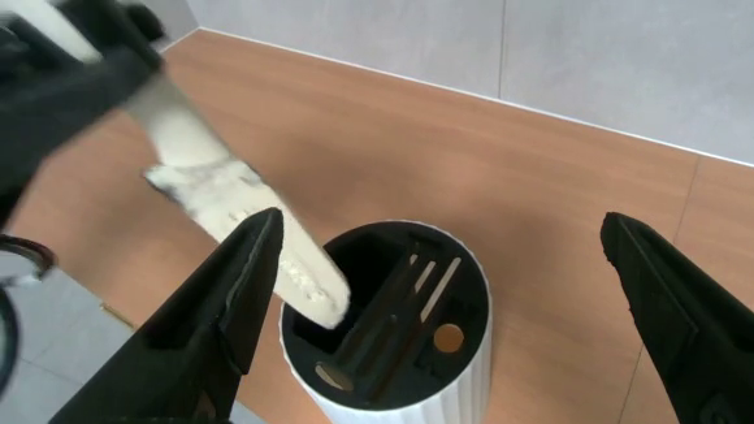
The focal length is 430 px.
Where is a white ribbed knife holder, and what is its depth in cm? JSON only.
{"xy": [391, 371], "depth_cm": 26.5}
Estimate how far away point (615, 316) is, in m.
0.490
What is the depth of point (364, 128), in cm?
75.4
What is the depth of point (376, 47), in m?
0.807
